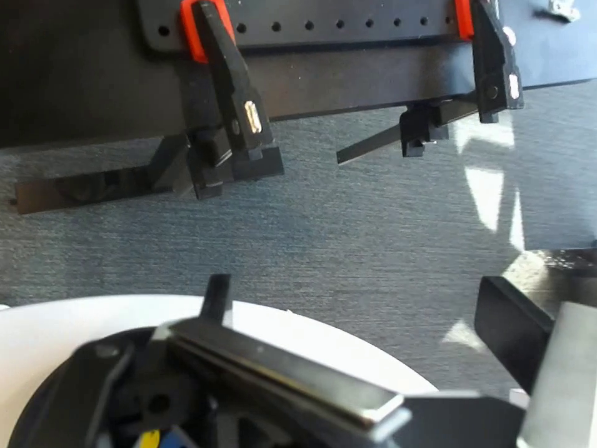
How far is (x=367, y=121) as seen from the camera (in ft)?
4.333

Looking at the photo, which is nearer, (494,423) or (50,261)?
(494,423)

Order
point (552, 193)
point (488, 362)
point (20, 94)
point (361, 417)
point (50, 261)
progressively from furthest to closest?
point (552, 193) → point (488, 362) → point (50, 261) → point (20, 94) → point (361, 417)

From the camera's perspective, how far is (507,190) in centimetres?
153.0

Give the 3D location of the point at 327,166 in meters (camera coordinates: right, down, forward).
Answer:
(0.076, -0.155, 1.252)

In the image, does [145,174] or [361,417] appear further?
[145,174]

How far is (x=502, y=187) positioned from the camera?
152.2 cm

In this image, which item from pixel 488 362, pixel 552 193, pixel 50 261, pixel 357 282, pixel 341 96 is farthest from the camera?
pixel 552 193

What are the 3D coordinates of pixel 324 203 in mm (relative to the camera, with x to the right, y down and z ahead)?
(69, -55, 1239)

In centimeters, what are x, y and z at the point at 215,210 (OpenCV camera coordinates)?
(-20.2, -3.3, 110.7)

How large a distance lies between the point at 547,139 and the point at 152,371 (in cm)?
179.2

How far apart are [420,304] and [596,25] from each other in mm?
979

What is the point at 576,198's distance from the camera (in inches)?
65.48

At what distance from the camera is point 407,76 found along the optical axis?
14.26 inches

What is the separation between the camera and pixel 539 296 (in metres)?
1.548

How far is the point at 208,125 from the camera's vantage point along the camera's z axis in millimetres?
293

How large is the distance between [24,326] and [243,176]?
80.8cm

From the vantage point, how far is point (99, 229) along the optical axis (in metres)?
0.989

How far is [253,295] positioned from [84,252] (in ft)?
1.329

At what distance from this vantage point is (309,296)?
1.196 metres

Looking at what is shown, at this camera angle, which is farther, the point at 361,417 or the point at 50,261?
the point at 50,261

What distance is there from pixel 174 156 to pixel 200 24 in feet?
1.779

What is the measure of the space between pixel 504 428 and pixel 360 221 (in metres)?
1.204
